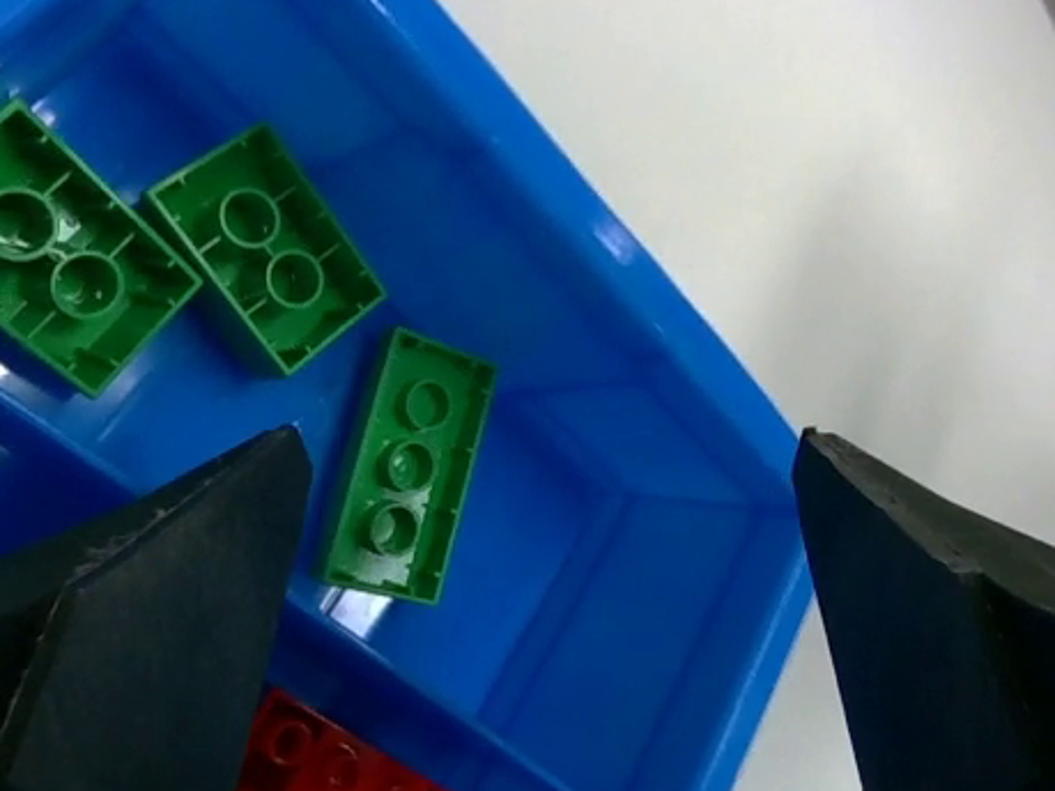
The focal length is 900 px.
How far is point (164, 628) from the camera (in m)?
0.100
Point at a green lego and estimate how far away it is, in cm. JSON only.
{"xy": [244, 212], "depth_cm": 19.3}
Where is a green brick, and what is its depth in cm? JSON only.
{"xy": [10, 221], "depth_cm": 15.8}
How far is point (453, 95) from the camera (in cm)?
16.1
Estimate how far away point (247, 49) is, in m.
0.176
